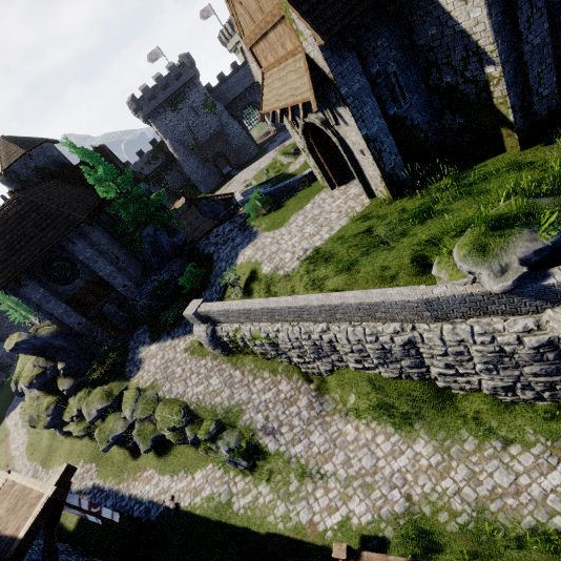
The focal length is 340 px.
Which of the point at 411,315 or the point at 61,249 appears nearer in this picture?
the point at 411,315

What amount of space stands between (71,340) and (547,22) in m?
27.3

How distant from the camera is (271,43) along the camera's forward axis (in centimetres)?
1262

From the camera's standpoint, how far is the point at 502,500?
8.67 metres

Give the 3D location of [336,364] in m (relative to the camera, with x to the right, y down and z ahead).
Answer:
(2.20, 3.25, 12.92)

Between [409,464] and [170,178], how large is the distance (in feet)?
191

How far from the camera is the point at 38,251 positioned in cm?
1998

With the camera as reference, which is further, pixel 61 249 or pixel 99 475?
pixel 61 249

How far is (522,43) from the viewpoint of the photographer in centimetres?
912

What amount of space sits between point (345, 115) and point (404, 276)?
594cm

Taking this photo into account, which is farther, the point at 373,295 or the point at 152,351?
the point at 152,351

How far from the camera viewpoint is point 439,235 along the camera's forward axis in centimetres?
1023

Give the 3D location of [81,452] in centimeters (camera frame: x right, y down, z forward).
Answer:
(-1254, 1087, 2126)

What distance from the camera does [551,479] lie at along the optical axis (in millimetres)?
8423

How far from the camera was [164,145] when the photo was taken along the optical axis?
2216 inches

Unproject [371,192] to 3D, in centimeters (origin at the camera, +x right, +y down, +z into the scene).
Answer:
(384, -367, 1411)

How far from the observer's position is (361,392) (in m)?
12.4

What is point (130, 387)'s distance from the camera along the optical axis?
64.6 ft

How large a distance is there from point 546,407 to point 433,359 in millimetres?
3097

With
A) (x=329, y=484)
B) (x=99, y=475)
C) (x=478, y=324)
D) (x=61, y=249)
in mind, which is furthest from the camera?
(x=61, y=249)

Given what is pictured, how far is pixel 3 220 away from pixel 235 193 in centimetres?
1435

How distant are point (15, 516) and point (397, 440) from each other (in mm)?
11986

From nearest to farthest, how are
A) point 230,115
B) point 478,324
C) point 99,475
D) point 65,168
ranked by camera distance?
point 478,324, point 99,475, point 65,168, point 230,115
